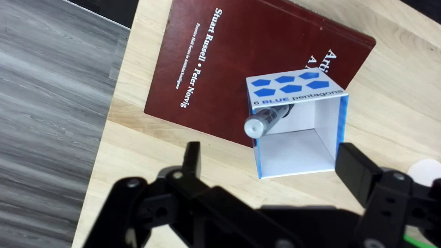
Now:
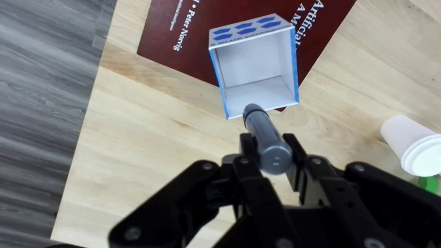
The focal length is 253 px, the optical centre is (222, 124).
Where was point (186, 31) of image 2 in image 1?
[192, 88]
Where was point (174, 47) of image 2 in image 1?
[181, 104]
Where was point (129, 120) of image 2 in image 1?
[137, 170]
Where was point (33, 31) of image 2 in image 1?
[55, 66]
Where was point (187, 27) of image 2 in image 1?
[193, 85]
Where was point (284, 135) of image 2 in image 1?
moved
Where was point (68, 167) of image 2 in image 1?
[85, 195]
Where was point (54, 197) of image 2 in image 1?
[72, 224]
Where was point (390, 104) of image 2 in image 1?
[416, 148]
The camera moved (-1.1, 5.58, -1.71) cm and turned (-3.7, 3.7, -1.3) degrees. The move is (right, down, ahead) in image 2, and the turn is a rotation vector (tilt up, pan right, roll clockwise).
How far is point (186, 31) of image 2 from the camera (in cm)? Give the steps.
Match in image 1: (192, 88)
Lens distortion: small
Without the rotation = (192, 88) rotated by (3.7, -3.7, 1.3) degrees = (176, 70)
Shift in y = 70 - 31 = 39 px
Pixels from centre = 70 - 124 = -54 px
Depth = (focal length * move down - pixels from centre * move ahead) / shift = (253 * 5.58 - (-54) * (-1.71)) / 39 = (1411.74 - 92.34) / 39 = 1319.4 / 39 = 33.8 cm
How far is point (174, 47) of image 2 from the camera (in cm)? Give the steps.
Match in image 1: (181, 104)
Lens distortion: small
Without the rotation = (181, 104) rotated by (3.7, -3.7, 1.3) degrees = (164, 86)
Shift in y = 86 - 47 = 39 px
Pixels from centre = 86 - 124 = -38 px
Depth = (focal length * move down - pixels from centre * move ahead) / shift = (253 * 5.58 - (-38) * (-1.71)) / 39 = (1411.74 - 64.98) / 39 = 1346.76 / 39 = 34.5 cm
